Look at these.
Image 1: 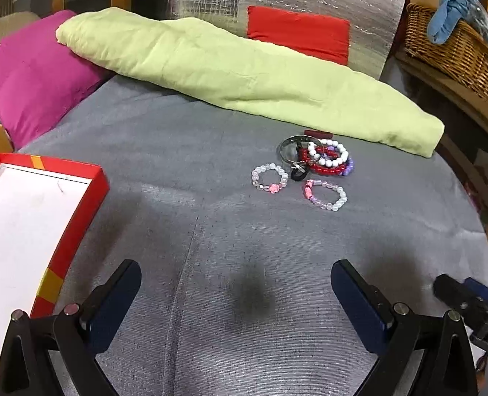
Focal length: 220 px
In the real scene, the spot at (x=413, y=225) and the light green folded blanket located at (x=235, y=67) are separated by 15 inches, point to point.
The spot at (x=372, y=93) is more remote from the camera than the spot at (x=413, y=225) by 6 inches.
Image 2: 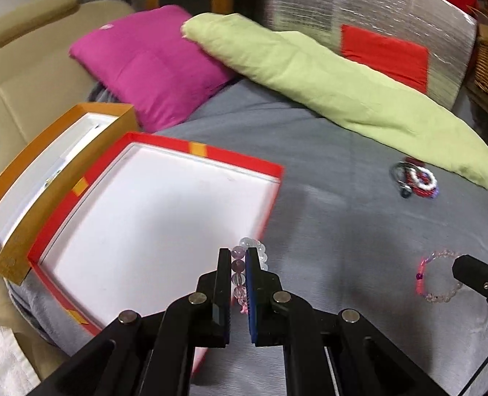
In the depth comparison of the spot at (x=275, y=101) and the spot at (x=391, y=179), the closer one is the spot at (x=391, y=179).
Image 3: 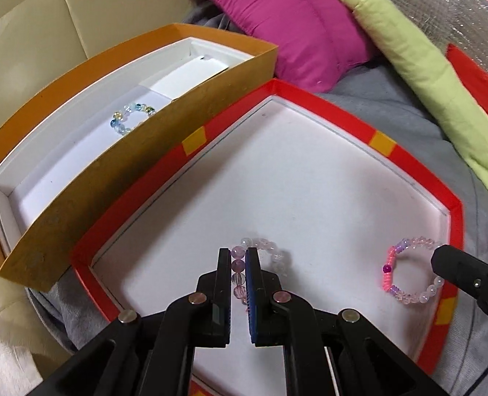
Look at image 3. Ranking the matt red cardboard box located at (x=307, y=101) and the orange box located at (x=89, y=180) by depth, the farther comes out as the matt red cardboard box.
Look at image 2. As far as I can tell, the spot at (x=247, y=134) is 15 inches from the camera.
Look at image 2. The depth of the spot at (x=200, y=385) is 6 inches.
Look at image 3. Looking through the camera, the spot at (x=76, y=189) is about 5 inches away.
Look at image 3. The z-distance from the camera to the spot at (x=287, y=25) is 10 inches.
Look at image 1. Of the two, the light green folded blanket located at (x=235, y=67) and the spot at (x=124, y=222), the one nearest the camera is the spot at (x=124, y=222).
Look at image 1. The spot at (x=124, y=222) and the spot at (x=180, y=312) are 4 inches apart.
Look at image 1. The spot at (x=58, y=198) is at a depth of 7 inches.
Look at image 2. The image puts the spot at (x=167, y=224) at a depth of 10 inches.
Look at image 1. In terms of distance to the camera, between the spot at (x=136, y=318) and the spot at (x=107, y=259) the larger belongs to the spot at (x=107, y=259).
